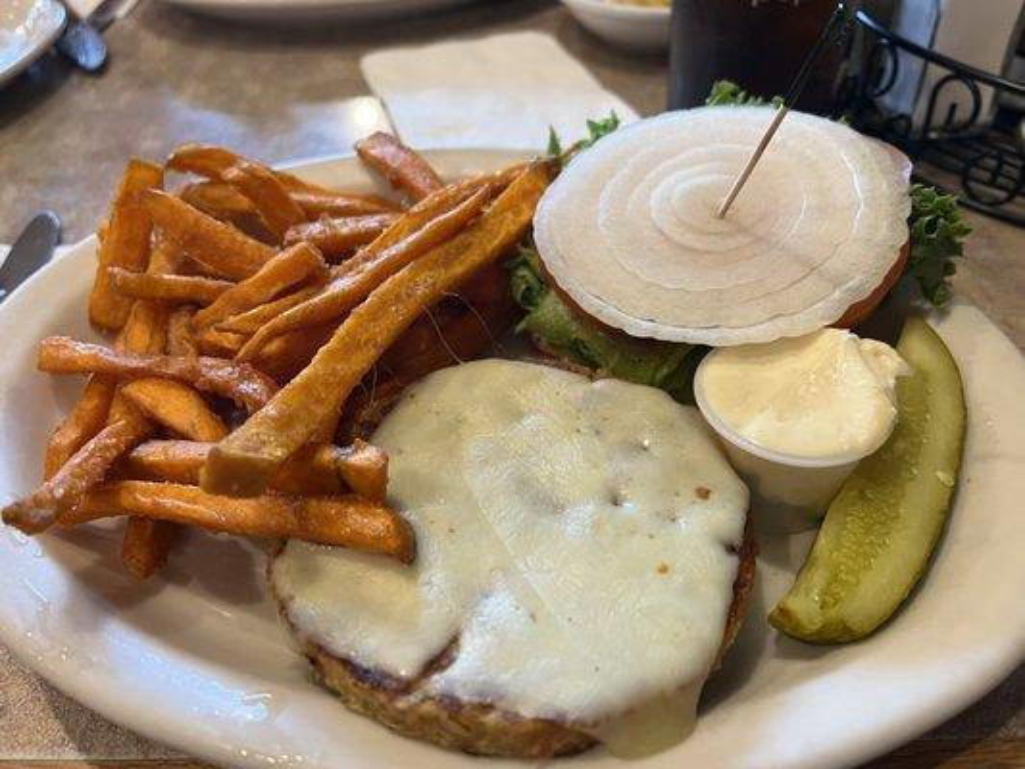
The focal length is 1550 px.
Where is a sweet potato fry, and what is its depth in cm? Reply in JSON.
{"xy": [368, 343], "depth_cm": 39.3}
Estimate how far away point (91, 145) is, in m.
0.602
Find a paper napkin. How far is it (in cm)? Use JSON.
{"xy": [489, 93], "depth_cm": 60.3}
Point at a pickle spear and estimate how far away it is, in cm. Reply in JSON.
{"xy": [885, 506], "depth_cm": 38.0}
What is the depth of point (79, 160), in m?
0.590
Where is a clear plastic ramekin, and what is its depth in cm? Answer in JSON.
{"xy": [781, 471], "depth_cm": 38.4}
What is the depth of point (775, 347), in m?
0.397
